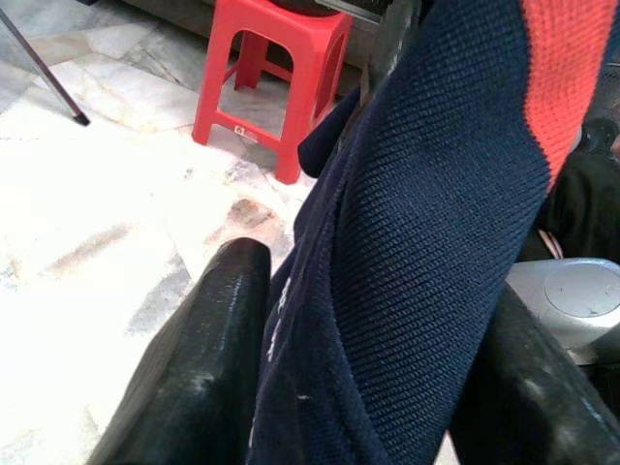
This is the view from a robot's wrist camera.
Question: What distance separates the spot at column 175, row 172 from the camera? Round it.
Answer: 1.06m

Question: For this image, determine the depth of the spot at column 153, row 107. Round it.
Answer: 1.16m

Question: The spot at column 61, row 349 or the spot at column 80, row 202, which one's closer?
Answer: the spot at column 61, row 349

